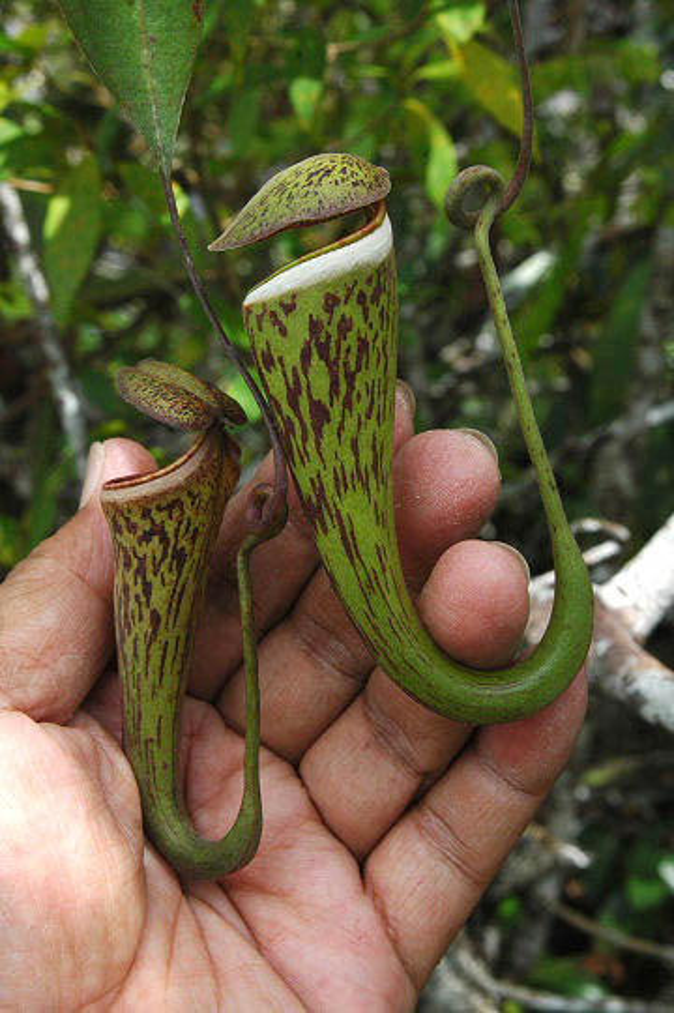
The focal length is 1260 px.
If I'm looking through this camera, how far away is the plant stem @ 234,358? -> 22.4 cm
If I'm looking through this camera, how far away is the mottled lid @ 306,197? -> 20.6 cm
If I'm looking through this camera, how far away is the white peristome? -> 20.7 cm
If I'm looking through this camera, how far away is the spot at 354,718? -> 26.8 cm
